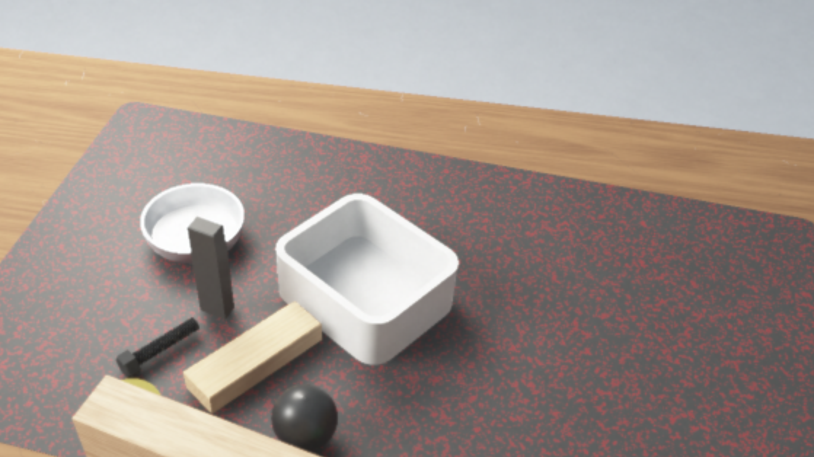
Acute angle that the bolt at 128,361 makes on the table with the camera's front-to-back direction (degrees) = 42
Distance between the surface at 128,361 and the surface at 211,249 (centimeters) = 8.8
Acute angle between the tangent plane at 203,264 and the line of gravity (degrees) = 0
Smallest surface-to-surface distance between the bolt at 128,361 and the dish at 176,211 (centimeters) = 5.2
